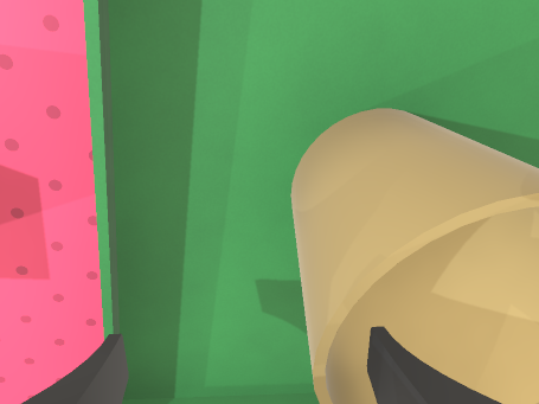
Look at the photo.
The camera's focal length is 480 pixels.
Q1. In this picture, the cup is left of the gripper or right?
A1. right

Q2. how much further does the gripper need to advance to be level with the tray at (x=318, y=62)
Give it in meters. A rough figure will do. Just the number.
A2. 0.05

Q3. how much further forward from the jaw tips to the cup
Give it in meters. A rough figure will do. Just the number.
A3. 0.03

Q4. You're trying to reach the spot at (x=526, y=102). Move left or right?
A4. right

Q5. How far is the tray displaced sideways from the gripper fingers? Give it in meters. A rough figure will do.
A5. 0.02 right

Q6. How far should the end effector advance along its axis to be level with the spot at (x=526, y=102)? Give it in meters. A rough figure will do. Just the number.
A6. 0.06

